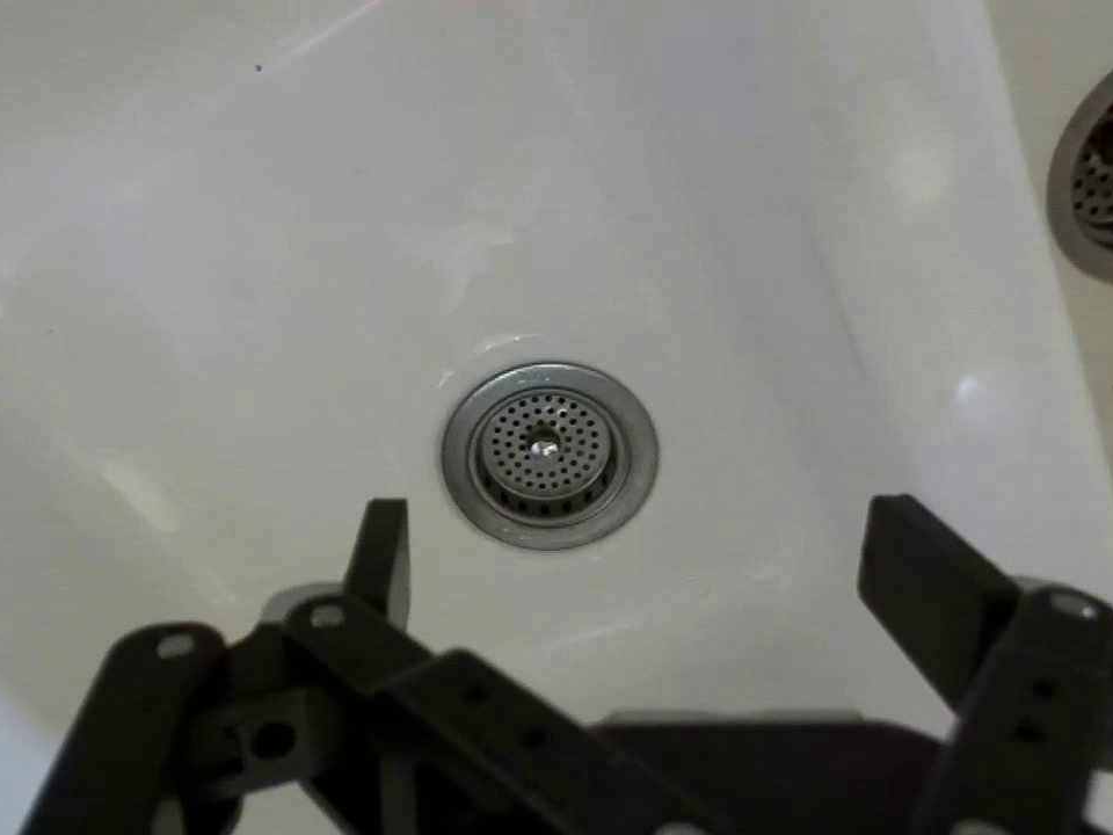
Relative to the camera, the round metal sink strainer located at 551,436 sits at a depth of 17.5 in.
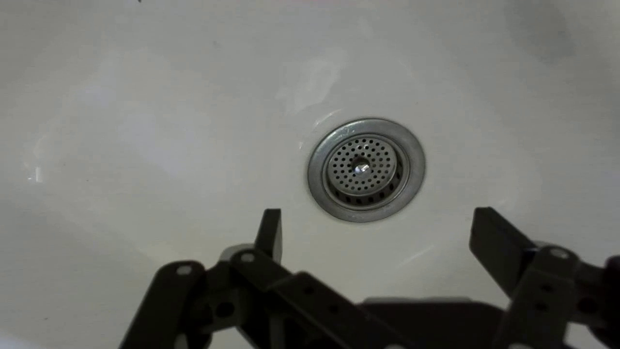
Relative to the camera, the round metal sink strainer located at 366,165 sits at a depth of 13.4 in.
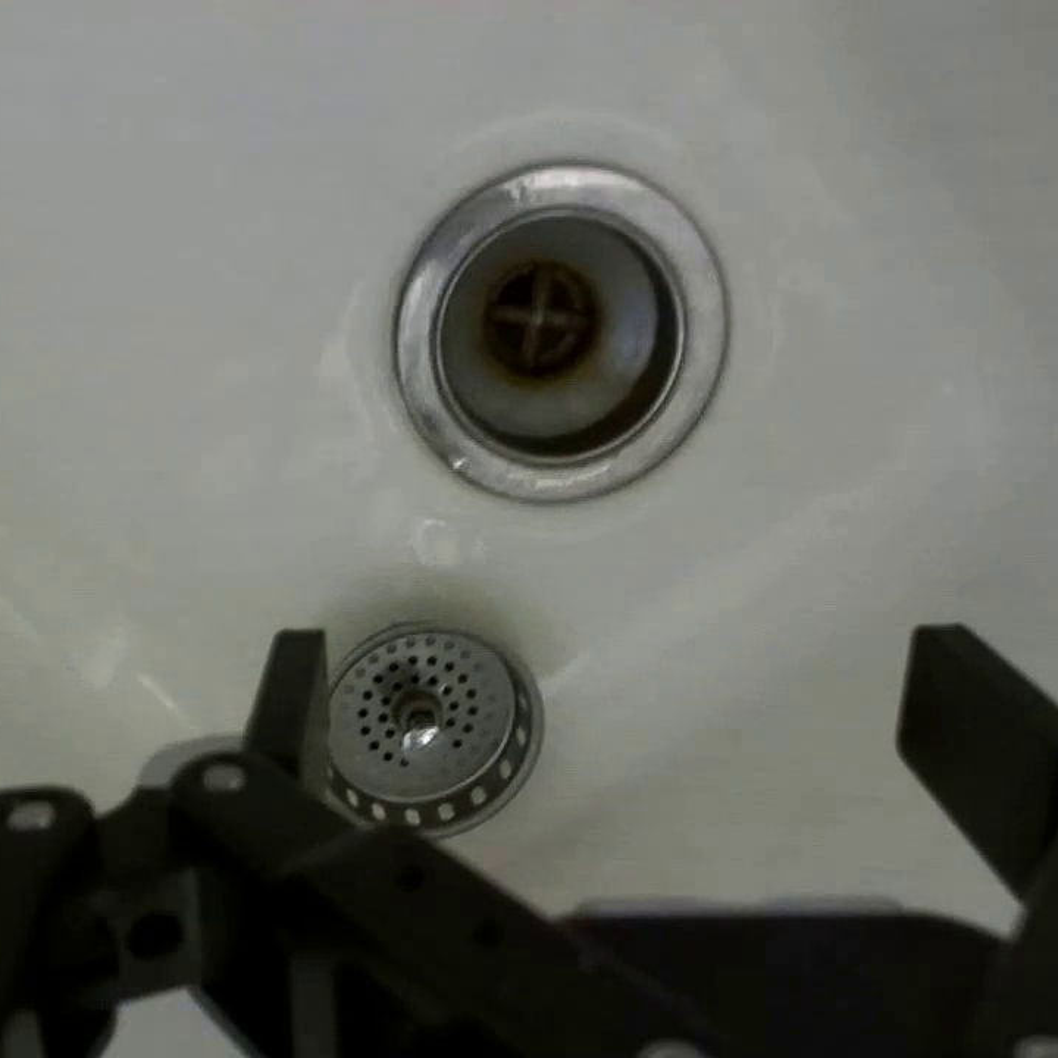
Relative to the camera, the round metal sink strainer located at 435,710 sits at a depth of 15.5 in.
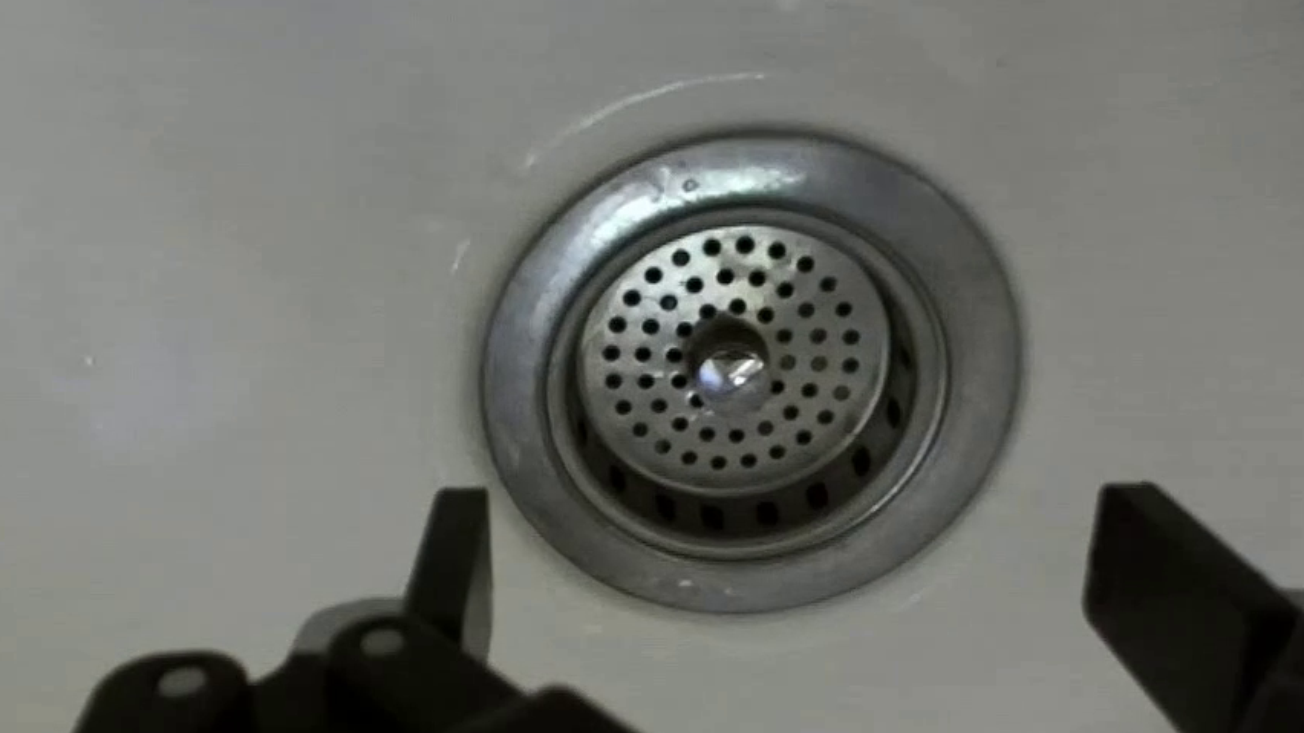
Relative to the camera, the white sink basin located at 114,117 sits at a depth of 8.2 in.
